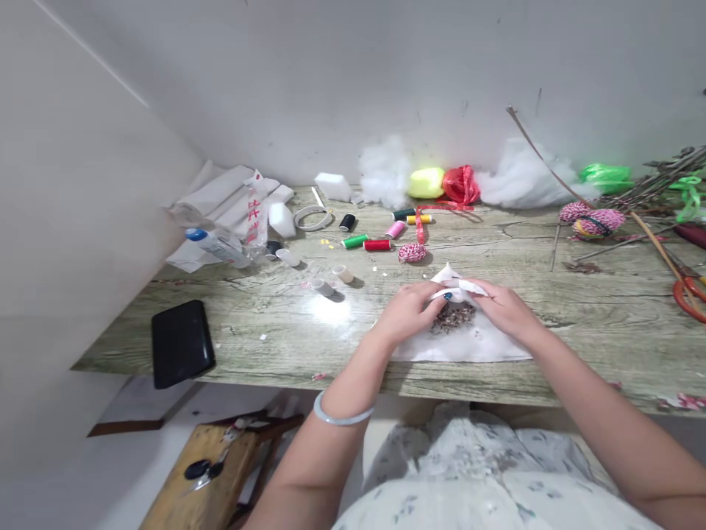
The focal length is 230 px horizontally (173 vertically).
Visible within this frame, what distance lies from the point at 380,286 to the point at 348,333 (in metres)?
0.11

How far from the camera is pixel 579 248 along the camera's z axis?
1.182 ft

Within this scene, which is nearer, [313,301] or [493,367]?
[493,367]

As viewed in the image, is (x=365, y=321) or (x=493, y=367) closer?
(x=493, y=367)

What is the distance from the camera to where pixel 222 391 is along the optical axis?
1125 mm

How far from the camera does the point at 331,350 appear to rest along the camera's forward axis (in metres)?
0.37

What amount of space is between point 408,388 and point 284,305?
267 millimetres

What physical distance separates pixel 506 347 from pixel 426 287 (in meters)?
0.16

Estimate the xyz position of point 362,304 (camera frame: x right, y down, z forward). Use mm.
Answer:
(18, 91, 403)

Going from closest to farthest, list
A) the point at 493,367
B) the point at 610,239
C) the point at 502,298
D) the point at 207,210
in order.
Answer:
1. the point at 502,298
2. the point at 493,367
3. the point at 610,239
4. the point at 207,210

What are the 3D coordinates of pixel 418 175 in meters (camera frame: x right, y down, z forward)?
(0.145, -0.264, 0.495)

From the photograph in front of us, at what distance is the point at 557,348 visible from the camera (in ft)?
0.72

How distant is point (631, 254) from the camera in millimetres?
325

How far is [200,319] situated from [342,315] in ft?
0.79

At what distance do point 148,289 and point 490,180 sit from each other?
29.88 inches

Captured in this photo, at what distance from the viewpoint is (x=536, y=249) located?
0.38 m

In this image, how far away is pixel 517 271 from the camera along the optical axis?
0.36 meters

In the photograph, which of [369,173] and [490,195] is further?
[369,173]

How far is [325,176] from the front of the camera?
54.0 cm

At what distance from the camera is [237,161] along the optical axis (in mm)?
632

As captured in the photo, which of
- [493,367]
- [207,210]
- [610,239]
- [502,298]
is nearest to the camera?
[502,298]

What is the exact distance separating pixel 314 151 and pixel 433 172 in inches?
11.00

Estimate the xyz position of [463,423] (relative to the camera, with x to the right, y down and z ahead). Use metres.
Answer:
(0.170, 0.328, 0.334)
